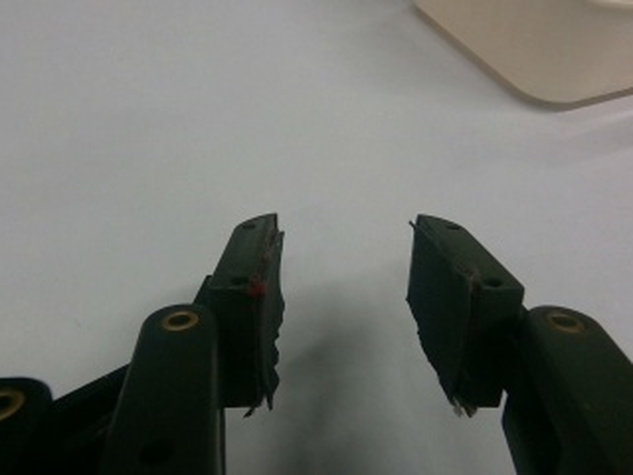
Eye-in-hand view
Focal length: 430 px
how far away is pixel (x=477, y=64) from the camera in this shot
Depth: 23.6 centimeters.
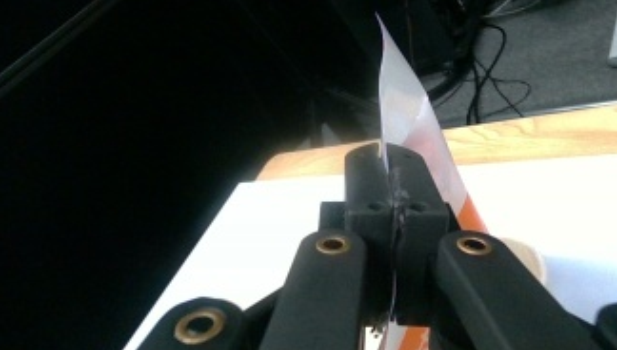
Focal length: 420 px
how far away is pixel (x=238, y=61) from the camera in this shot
Depth: 151.1 centimeters.
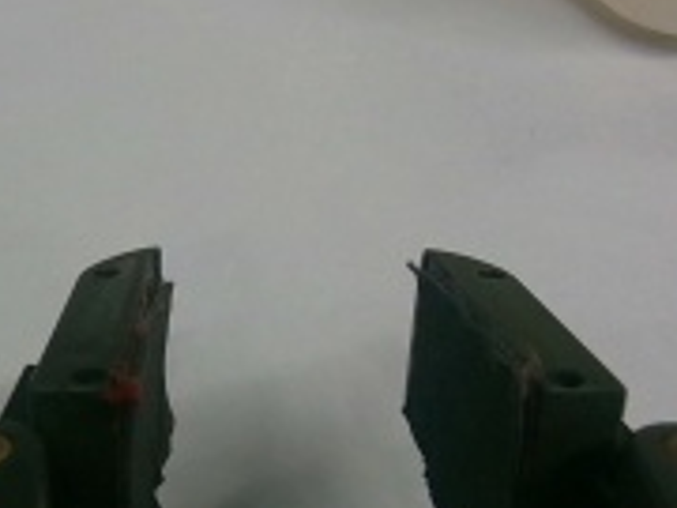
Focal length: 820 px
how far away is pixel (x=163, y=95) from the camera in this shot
Depth: 19.1 centimeters.
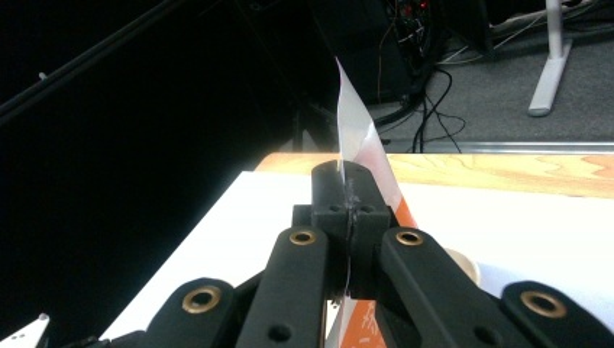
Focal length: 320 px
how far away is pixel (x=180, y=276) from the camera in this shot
Depth: 53.2 centimeters.
